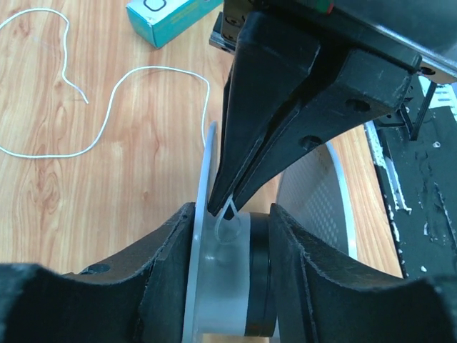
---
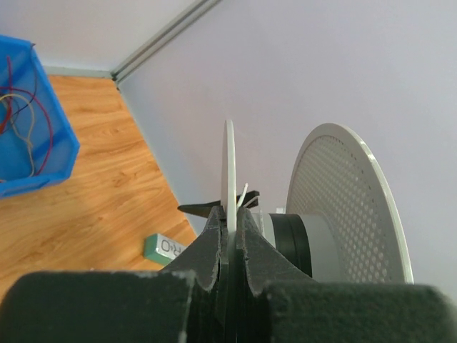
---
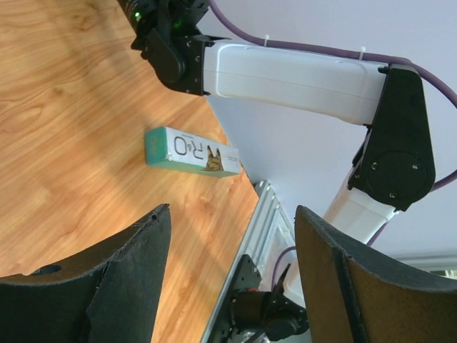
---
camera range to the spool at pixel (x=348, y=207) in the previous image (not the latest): 146 mm
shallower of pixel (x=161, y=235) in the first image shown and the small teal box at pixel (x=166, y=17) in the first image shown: pixel (x=161, y=235) in the first image shown
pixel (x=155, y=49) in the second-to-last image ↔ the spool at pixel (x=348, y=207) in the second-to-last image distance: 836 mm
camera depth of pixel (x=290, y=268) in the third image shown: 424 mm
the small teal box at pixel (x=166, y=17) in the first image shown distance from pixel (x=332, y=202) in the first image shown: 331 mm
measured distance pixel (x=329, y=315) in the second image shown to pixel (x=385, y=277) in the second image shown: 103 mm
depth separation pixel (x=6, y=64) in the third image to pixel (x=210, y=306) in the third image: 178 mm
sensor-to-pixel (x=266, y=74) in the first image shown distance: 96 mm
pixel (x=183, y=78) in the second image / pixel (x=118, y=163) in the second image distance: 300 mm
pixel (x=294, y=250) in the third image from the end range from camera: 93 mm
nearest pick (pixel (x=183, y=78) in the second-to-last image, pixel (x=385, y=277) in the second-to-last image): pixel (x=385, y=277) in the second-to-last image
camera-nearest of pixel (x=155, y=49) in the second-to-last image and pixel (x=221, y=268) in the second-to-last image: pixel (x=221, y=268) in the second-to-last image
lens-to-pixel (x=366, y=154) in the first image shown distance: 361 mm
